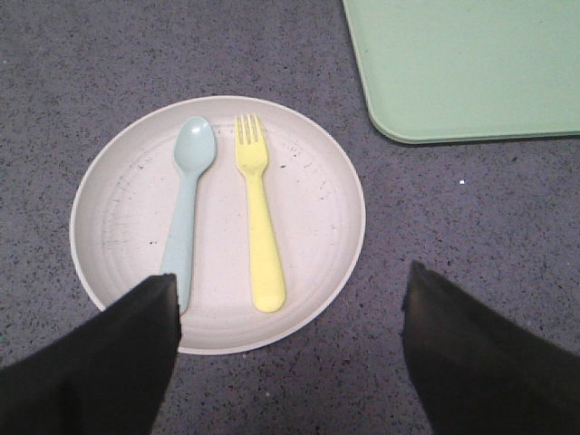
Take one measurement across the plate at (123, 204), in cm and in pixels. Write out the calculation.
True size ≈ 19.8 cm
Edges: (97, 157), (343, 287)
Apparent size = √((343 − 97)² + (287 − 157)²) = 278 px
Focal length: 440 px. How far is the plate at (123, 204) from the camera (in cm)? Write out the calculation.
Depth = focal length × true size / apparent size = 440 × 19.8 / 278 = 31.3 cm
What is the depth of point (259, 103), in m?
0.360
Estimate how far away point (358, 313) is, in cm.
30.0
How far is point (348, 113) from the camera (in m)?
0.391
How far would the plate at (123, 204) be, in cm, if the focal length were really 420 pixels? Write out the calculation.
Depth = focal length × true size / apparent size = 420 × 19.8 / 278 = 29.9 cm
